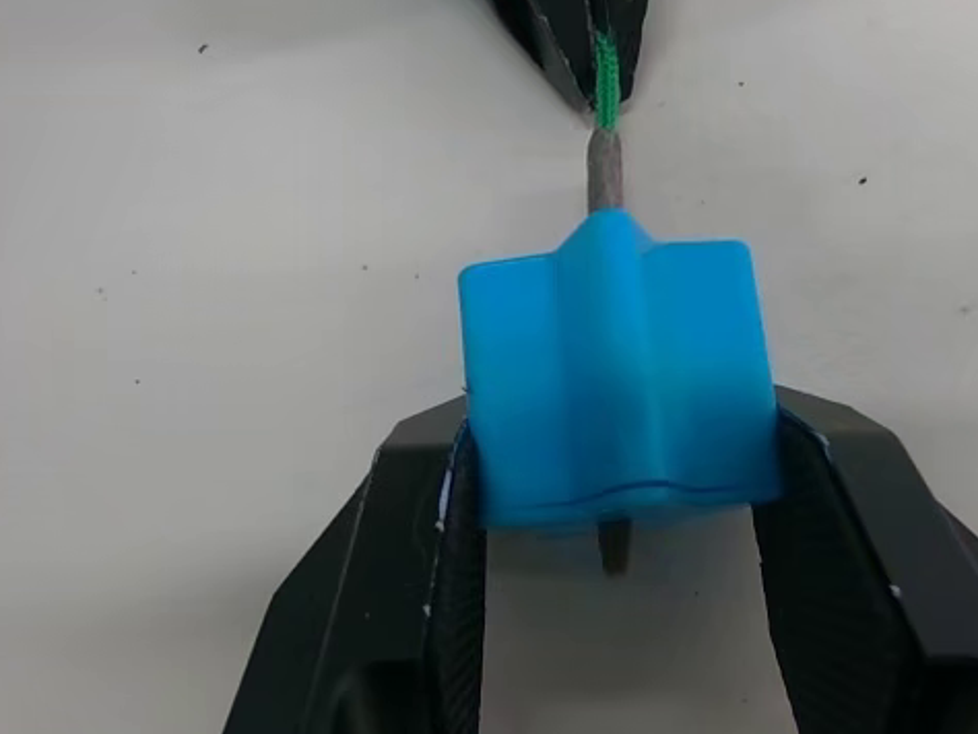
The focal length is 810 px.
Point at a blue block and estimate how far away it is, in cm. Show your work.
Pixel: (622, 390)
Endpoints: (597, 213), (635, 516)
Size in pixels = sqrt((635 - 597)^2 + (516 - 213)^2) = 305 px
Real size ≈ 3.2 cm
Depth = focal length * real size / size in pixels = 810 * 3.2 / 305 = 8.5 cm
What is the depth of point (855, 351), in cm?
10.1
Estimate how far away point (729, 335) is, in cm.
8.4
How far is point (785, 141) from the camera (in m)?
0.112
